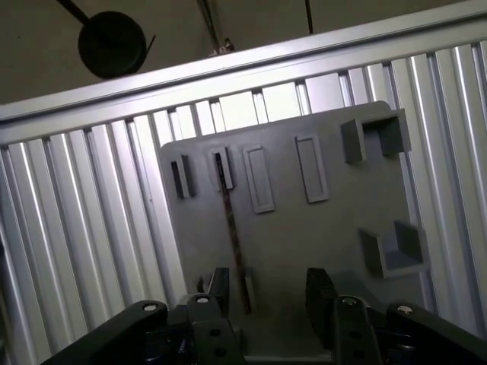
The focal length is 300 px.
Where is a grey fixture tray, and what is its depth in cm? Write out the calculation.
Position in the image: (313, 180)
Edges: (181, 259), (408, 216)
Size in the image = sqrt((408 - 181)**2 + (259 - 216)**2) = 231 px
Physical size ~ 20.6 cm
Distance from the camera = focal length * physical size / size in the image = 300 * 20.6 / 231 = 26.8 cm
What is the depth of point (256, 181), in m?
0.26
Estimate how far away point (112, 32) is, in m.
1.04
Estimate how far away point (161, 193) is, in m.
0.28
